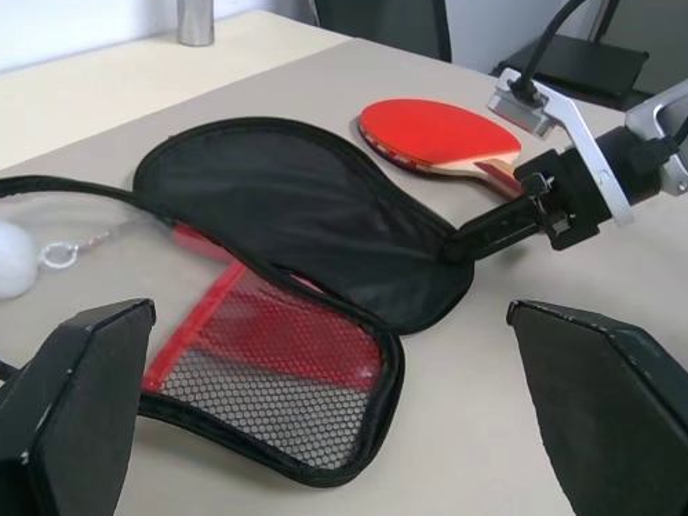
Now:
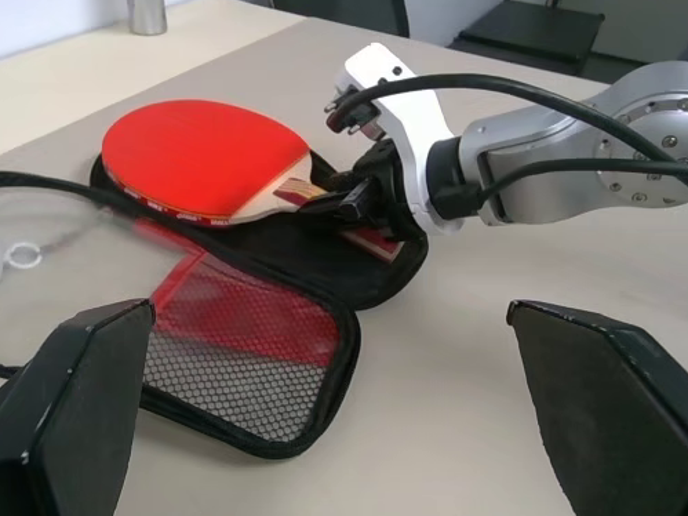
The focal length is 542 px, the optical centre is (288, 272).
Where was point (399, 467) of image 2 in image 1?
[448, 510]
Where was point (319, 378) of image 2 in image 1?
[362, 403]
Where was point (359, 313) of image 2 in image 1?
[403, 338]
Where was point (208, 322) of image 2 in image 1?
[249, 340]
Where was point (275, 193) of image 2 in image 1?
moved
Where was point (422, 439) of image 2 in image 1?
[473, 481]
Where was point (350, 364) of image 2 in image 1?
[397, 395]
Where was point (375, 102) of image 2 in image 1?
moved
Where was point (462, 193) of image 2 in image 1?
moved
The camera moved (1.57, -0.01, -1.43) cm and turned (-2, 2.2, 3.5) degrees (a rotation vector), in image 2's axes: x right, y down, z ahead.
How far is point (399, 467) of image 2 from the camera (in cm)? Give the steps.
Match in image 1: (448, 510)
Lens distortion: small
Without the rotation = (448, 510) rotated by (2, -2.2, -3.5) degrees = (437, 476)
Shift in x = 437 − 399 = 38 px
Pixels from centre = 437 − 288 = 149 px
Depth = (focal length × move right − pixels from centre × move ahead) / shift = (542 × 1.57 − 149 × (-1.43)) / 38 = (850.94 − (-213.07)) / 38 = 1064.01 / 38 = 28.0 cm
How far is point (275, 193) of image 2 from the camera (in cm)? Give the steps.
Match in image 1: it moved, so can't triangulate
Depth by eye ≈ 42.3 cm
